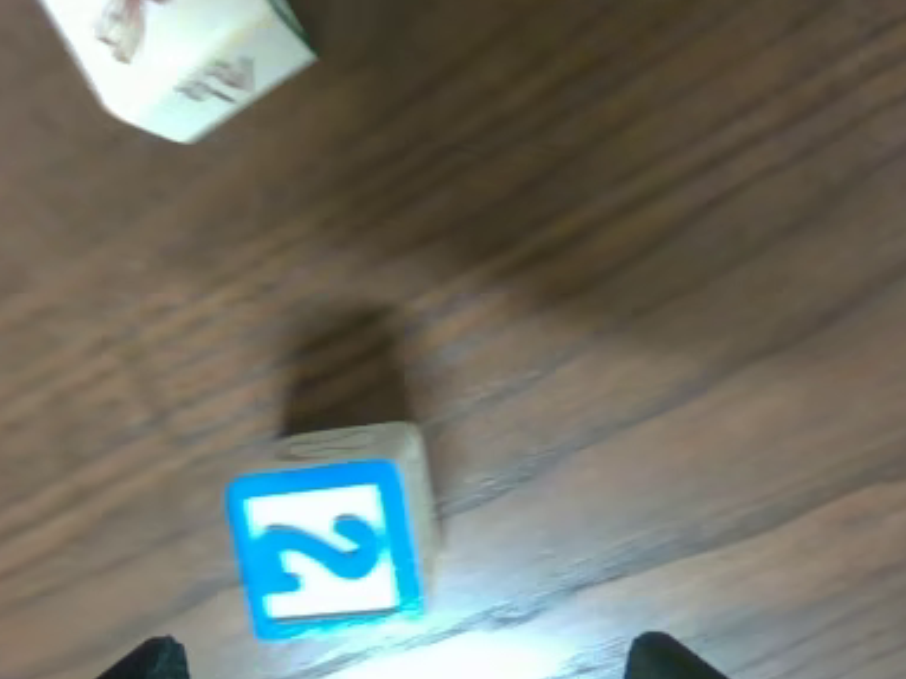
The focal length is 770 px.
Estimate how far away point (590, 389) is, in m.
0.146
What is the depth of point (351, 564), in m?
0.126
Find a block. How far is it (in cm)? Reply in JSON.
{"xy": [180, 53], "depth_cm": 11.8}
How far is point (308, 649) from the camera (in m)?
0.164
